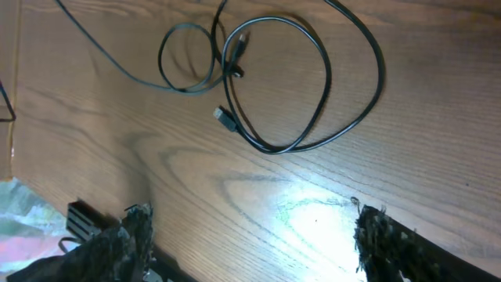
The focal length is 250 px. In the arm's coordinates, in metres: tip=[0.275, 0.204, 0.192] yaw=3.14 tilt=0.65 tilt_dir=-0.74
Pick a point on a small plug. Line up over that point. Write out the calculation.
Small plug: at (221, 114)
Where the gripper would land: (342, 171)
Error right in the picture ≈ -0.152 m
Error up in the picture ≈ 0.066 m
Picture right, in the arm's axes = (cos(yaw), sin(yaw)) = (cos(3.14), sin(3.14)) = (-1.000, 0.002)
Picture up, in the arm's axes = (-sin(yaw), cos(yaw)) = (-0.002, -1.000)
Move = error right · picture right + error up · picture up = -0.152 · (-1.000, 0.002) + 0.066 · (-0.002, -1.000) = (0.152, -0.066) m
Goal = tip + move = (0.275, 0.204) + (0.152, -0.066) = (0.427, 0.138) m
Distance to move = √(0.152² + (-0.066)²) = 0.166 m
Lined up before moving (within 0.02 m)? 0.166 ≥ 0.02, so no
